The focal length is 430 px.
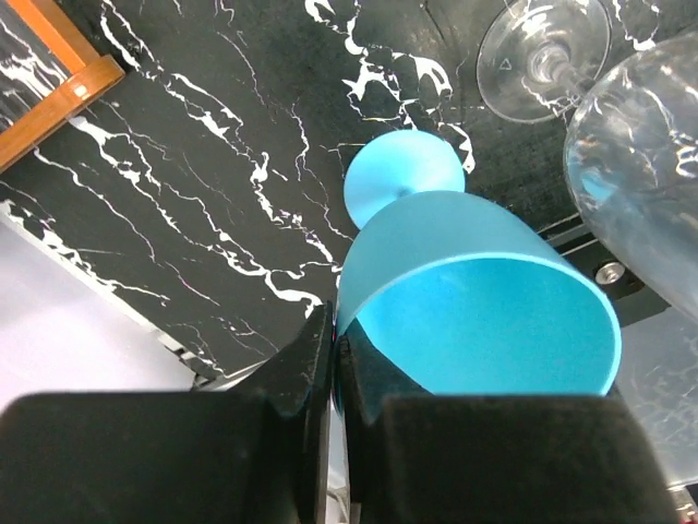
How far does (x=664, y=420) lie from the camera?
1.476ft

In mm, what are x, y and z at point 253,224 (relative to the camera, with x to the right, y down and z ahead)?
(-59, -27, 291)

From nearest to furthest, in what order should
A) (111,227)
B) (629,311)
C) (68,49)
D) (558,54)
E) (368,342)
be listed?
(368,342) < (68,49) < (558,54) < (111,227) < (629,311)

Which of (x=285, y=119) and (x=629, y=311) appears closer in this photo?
(x=285, y=119)

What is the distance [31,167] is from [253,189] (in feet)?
0.453

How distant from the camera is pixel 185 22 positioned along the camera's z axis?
0.214 meters

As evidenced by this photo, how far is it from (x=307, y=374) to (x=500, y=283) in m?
0.114

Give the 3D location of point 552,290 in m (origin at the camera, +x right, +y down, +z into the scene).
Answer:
(0.074, 0.009, 0.149)

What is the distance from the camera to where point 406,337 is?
7.03 inches

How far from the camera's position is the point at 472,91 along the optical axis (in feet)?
0.775

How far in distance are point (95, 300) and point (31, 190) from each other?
0.378ft

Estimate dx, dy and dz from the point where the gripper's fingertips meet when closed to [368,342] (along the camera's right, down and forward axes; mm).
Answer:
(9, 1, -38)

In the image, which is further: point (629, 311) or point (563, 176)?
point (629, 311)

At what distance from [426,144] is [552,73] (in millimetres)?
75

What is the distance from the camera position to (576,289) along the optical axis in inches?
5.27

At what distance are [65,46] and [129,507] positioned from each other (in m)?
0.228

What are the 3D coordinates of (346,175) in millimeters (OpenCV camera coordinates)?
(3, -55, 265)

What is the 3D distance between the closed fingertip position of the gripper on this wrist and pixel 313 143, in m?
0.141

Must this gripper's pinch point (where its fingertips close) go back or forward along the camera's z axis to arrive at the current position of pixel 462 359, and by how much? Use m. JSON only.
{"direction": "forward", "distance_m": 0.021}

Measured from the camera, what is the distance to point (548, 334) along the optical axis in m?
0.149

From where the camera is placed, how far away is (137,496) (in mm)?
29

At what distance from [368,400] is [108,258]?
29.3 cm

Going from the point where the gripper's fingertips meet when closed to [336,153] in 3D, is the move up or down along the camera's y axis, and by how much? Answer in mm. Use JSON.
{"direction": "up", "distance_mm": 86}

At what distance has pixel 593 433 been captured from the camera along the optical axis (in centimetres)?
3.2

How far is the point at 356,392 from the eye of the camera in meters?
0.079

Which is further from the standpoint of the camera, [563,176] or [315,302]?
[315,302]

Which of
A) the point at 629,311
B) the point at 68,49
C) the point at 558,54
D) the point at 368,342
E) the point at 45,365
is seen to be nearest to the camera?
the point at 368,342
